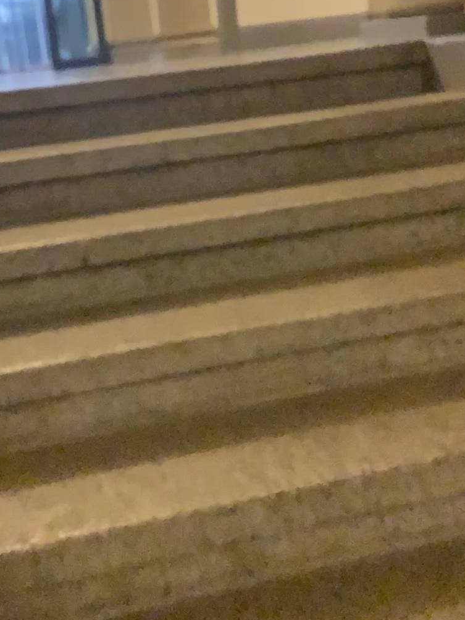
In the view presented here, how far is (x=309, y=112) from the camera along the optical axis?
102 inches

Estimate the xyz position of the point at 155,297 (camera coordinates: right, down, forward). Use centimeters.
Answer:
(-16, -3, 208)

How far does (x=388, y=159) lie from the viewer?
249cm

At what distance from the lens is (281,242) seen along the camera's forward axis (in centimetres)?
219

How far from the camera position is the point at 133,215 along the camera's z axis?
221 centimetres

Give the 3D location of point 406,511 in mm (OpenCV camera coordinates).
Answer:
(277, 320, 1640)

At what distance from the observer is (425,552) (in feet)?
5.28

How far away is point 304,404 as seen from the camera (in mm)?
1856

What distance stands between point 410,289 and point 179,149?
793 millimetres

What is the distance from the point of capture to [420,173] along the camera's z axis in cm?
230

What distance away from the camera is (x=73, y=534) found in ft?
4.86

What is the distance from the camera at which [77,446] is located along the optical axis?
5.77 ft

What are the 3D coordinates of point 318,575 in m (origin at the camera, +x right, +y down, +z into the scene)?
(0.13, 0.40, 1.57)
